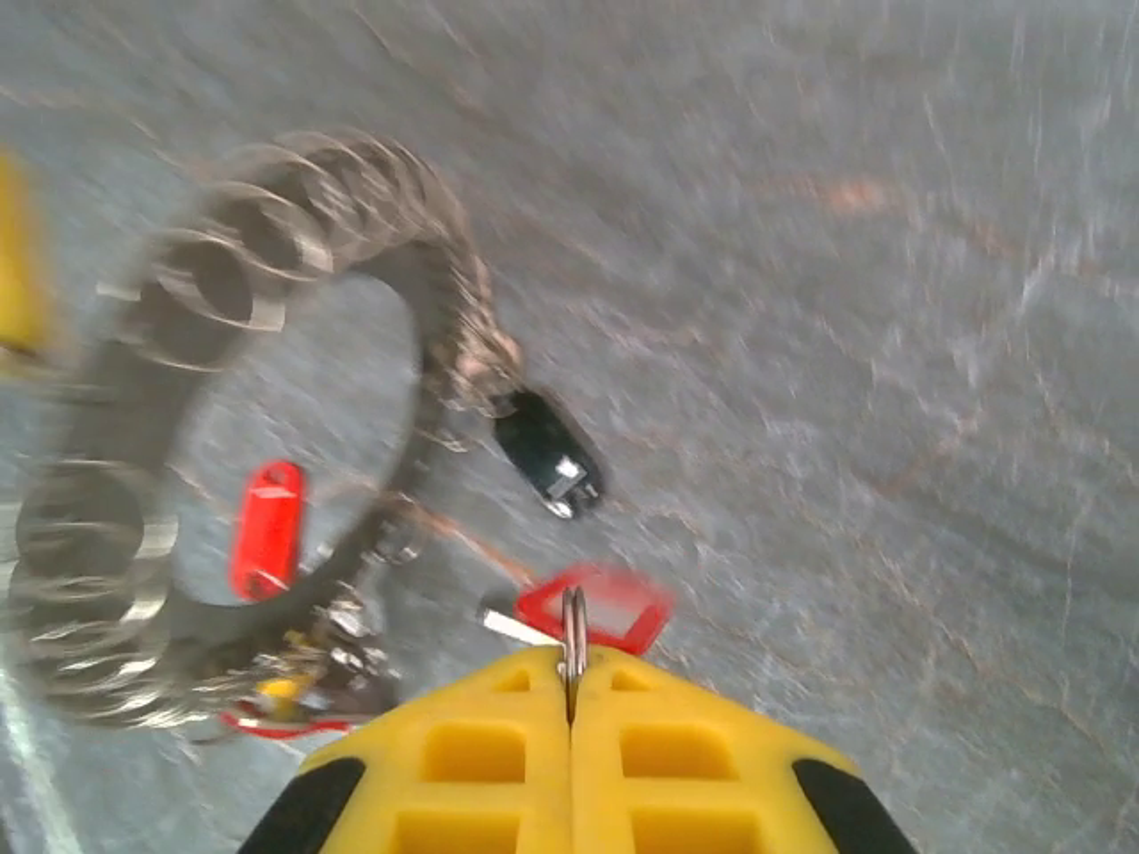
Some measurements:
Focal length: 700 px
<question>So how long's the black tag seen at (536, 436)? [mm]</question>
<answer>Approximately 46 mm.</answer>
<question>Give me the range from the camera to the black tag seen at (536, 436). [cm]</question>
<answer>Around 22.8 cm.</answer>
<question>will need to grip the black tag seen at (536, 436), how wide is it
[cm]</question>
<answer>Around 2.2 cm, I'd say.</answer>
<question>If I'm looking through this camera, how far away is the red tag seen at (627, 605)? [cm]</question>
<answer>Roughly 21.2 cm from the viewpoint.</answer>
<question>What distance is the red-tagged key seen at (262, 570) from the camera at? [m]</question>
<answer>Approximately 0.232 m.</answer>
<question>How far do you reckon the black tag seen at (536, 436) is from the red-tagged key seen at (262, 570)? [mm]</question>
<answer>Best guess: 102 mm.</answer>
